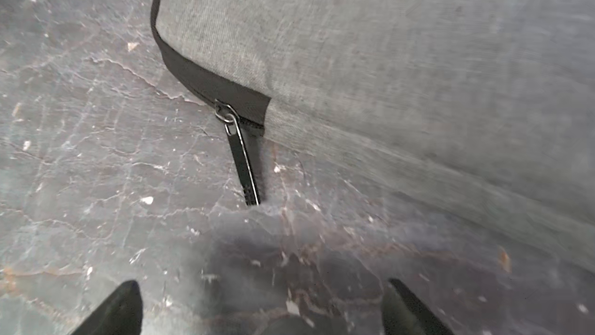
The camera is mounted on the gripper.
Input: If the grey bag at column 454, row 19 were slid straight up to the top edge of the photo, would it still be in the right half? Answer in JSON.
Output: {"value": "yes"}
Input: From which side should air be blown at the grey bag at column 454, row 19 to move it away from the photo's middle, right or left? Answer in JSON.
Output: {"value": "left"}
